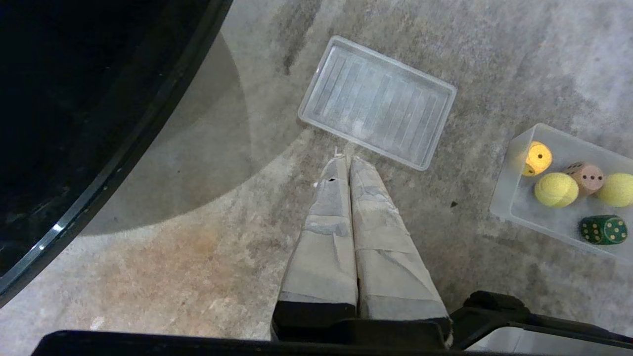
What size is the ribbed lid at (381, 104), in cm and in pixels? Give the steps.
True span ≈ 27.9 cm
Edge pixels: (313, 75), (442, 130)
Span in the image = √((442 - 313)² + (130 - 75)²) = 140 px
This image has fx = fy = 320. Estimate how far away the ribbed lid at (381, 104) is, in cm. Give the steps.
Depth = focal length × true span / span in the image = 320 × 27.9 / 140 = 63.8 cm
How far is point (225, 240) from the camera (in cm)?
59.1
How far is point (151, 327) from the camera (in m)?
0.565
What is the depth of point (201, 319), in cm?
57.3
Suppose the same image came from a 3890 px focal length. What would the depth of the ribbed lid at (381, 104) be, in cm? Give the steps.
Depth = focal length × true span / span in the image = 3890 × 27.9 / 140 = 775.2 cm
